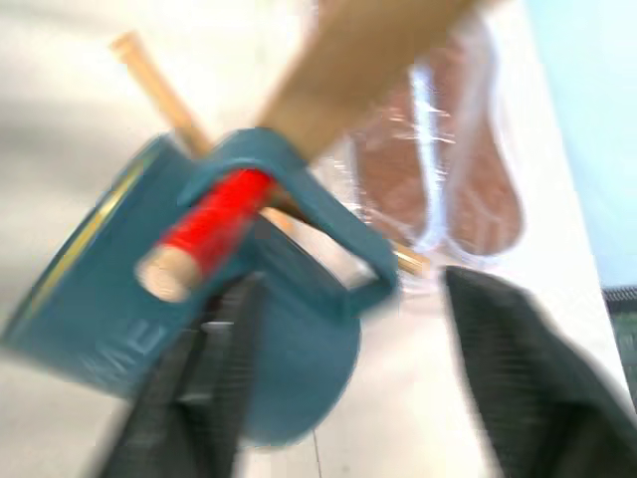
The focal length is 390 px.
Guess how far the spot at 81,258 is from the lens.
8.7 cm.
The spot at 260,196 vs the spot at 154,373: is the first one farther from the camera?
yes
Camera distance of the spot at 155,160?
The depth is 9.6 cm.
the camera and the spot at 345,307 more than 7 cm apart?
yes
